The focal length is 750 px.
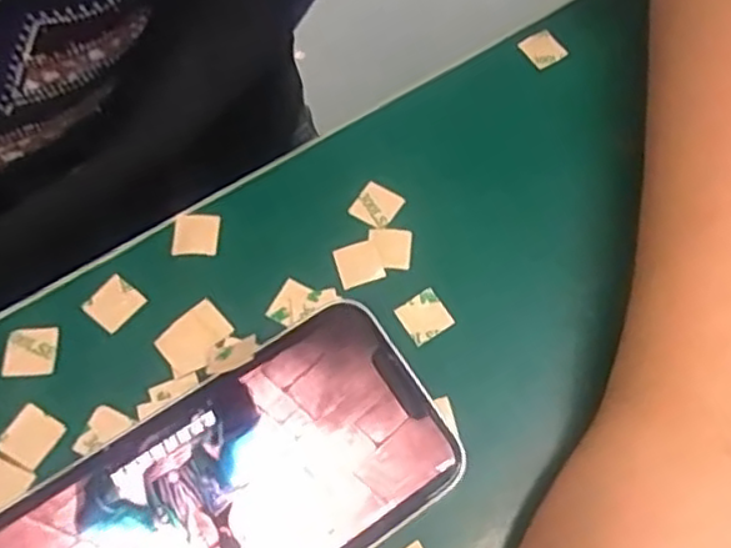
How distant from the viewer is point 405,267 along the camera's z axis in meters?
0.26

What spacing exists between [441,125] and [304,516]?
0.496 feet

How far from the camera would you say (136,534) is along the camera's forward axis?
228 millimetres

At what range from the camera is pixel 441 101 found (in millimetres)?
295

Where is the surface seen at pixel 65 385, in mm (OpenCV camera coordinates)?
(-93, 35, 256)

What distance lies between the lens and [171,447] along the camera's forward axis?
0.777 ft

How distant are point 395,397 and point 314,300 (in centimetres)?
4.7

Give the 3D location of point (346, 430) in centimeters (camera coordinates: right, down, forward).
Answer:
(-0.4, 4.7, 23.4)

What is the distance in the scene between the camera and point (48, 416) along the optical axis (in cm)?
25.3

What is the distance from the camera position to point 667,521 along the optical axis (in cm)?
16.6

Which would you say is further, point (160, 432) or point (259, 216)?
point (259, 216)

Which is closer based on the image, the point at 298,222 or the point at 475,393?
the point at 475,393

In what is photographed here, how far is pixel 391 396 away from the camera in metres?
0.24

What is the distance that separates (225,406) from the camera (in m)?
0.24

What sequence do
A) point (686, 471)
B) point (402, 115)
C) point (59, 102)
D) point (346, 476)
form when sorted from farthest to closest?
point (402, 115) > point (59, 102) > point (346, 476) > point (686, 471)

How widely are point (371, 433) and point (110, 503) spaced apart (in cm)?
7.7

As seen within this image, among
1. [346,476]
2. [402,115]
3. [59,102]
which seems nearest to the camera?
[346,476]

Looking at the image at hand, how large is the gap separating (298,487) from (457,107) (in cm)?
15.4

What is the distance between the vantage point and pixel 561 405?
0.784 ft

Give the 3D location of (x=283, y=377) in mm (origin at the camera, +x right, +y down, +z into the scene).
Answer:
(-24, 32, 242)

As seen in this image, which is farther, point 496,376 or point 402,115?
point 402,115

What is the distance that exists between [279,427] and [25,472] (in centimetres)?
7.7

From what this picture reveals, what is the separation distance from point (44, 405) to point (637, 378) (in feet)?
0.60
